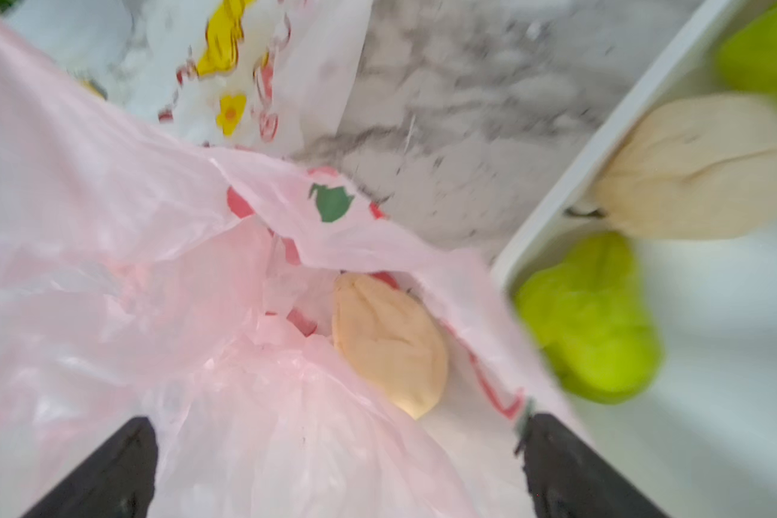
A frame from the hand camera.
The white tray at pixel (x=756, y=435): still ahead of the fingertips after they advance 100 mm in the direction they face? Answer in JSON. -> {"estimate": false}
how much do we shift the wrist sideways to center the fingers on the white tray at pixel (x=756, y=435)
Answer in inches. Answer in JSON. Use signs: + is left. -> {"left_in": -8.8}
